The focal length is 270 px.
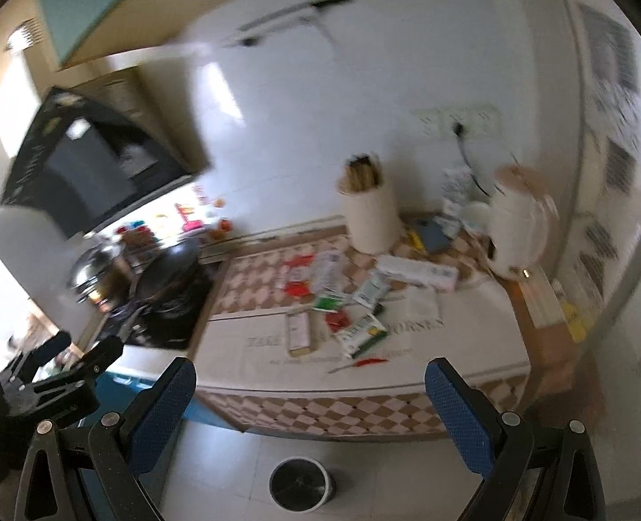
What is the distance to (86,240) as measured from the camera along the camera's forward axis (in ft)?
3.343

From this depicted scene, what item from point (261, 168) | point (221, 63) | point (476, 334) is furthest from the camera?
point (261, 168)

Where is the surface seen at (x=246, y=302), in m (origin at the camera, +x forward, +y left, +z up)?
(0.801, 0.221, -0.124)

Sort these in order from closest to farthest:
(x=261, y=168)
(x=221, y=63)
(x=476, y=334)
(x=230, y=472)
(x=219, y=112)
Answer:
(x=476, y=334)
(x=221, y=63)
(x=219, y=112)
(x=261, y=168)
(x=230, y=472)

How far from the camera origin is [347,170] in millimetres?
646

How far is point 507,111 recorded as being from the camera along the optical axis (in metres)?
0.557

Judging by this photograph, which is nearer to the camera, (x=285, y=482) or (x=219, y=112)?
(x=219, y=112)

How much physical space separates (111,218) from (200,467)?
1352 millimetres

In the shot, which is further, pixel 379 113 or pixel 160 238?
pixel 160 238

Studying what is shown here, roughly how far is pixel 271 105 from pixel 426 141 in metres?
0.440

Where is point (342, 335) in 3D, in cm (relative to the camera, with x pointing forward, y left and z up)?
(61.1, -5.0, -16.9)

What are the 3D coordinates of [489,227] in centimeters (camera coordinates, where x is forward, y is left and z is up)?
(58.1, -41.1, 8.7)

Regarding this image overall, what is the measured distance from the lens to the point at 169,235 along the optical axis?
1068 mm

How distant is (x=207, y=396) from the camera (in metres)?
0.680

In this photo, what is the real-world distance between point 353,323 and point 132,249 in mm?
1167

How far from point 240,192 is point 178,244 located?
0.325m

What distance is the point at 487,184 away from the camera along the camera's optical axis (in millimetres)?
727

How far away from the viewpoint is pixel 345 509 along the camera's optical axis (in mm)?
806

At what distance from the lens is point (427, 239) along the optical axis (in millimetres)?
753

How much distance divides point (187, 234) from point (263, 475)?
1177 millimetres

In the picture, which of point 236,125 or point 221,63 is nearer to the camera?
point 221,63

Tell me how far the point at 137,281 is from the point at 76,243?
0.544m

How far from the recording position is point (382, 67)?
0.570 meters
